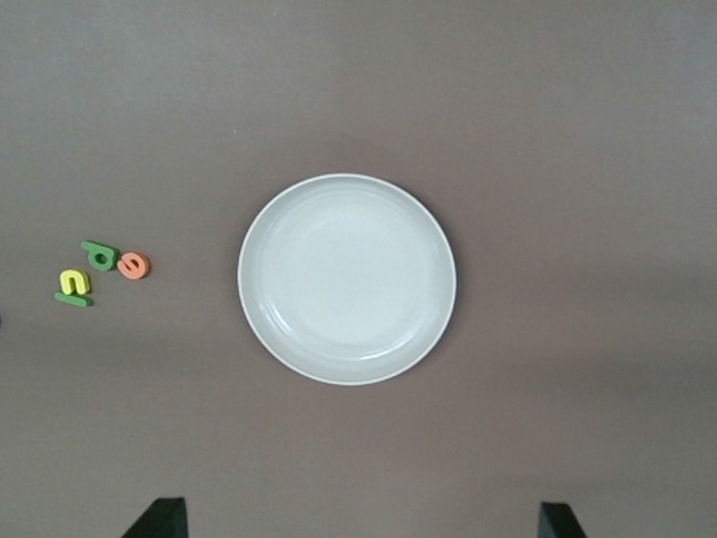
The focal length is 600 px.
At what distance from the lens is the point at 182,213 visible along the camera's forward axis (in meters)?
0.58

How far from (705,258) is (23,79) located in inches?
25.16

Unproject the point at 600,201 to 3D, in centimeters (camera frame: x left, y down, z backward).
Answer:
(-21.8, -6.1, -52.5)

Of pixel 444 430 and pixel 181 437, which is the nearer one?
pixel 444 430

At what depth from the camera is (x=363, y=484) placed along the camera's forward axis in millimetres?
618

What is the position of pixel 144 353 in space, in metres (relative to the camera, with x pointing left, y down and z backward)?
(0.214, 0.086, -0.614)

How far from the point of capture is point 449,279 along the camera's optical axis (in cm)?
53.8

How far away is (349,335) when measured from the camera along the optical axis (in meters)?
0.58

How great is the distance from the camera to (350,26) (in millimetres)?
520

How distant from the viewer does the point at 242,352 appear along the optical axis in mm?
601

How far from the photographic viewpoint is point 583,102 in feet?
1.67

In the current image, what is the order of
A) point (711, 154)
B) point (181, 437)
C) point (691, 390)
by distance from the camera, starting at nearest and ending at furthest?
point (711, 154), point (691, 390), point (181, 437)

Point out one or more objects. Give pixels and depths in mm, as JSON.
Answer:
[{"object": "beige plate", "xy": [347, 279], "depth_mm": 566}]

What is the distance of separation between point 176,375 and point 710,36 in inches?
22.91

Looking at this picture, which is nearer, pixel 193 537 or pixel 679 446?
pixel 679 446

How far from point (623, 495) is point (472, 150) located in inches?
15.16

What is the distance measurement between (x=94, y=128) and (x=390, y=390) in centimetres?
36.9

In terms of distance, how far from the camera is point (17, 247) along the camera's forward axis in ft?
1.98
